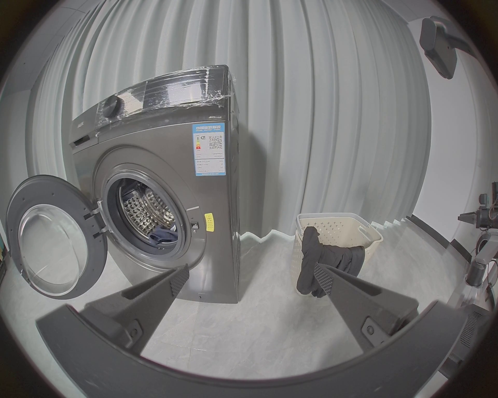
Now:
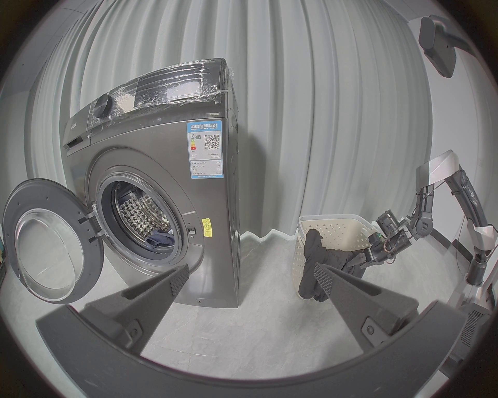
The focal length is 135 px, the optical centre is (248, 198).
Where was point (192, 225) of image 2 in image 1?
[196, 220]
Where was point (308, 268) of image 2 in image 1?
[305, 263]
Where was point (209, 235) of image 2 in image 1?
[211, 229]
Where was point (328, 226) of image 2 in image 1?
[326, 224]
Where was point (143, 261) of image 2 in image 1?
[146, 257]
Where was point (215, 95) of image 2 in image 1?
[219, 100]
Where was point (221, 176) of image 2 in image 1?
[223, 173]
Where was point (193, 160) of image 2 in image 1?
[198, 159]
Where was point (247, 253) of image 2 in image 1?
[247, 250]
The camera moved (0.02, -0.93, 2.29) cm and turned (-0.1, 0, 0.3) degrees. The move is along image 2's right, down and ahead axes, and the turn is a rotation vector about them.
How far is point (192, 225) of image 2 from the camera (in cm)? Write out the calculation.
Same point in image 1: (196, 220)
Lens distortion: small
Without the rotation = (196, 220) rotated by (0.1, 0, -0.3) degrees = (196, 220)
Shift in y = 220 − 225 = -5 px, too small to triangulate
Depth by eye ≈ 32.1 cm
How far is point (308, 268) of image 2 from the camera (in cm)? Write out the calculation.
Same point in image 1: (305, 263)
Lens distortion: too large to triangulate
Depth by eye ≈ 41.4 cm
